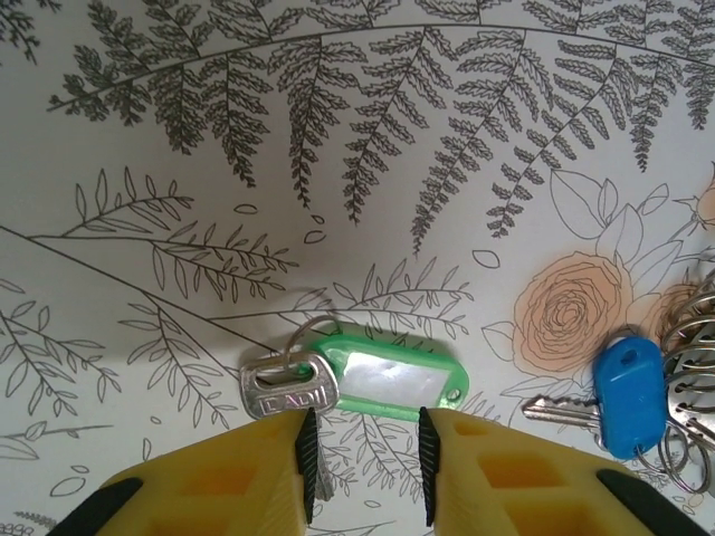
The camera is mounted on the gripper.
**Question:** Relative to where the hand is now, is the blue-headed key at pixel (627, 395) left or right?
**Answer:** right

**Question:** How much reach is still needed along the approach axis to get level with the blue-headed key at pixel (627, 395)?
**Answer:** 3.8 cm

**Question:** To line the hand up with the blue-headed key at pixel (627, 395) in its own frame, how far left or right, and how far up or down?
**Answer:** right by 8.3 cm / down by 2.5 cm

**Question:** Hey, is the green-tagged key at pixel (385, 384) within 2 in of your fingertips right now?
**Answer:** yes

